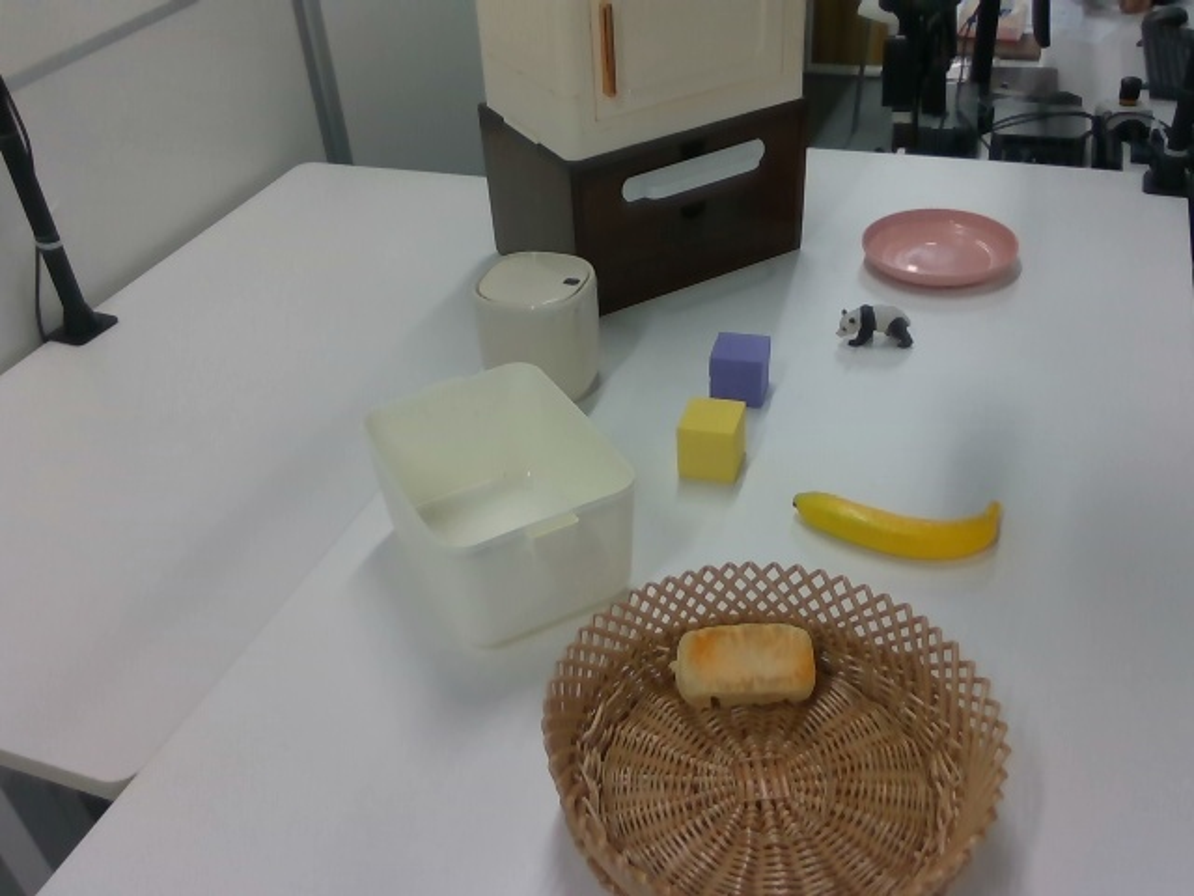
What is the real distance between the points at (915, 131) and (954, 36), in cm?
12.4
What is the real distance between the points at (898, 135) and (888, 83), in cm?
5.5
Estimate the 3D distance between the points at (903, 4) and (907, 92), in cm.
7.5
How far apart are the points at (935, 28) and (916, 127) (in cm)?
8.9
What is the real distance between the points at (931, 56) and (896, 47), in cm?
4.9
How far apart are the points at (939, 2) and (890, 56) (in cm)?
6.0
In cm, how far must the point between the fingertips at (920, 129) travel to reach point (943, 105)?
4.6
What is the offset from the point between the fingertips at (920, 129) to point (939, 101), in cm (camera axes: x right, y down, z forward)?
2.4, -3.3, 2.1
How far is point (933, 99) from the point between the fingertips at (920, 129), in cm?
4.6
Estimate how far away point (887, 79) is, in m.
0.99
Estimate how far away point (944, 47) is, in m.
1.04
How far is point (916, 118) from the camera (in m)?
1.02
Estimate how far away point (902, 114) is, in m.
1.02
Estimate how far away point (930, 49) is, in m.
1.00
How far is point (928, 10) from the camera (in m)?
0.98
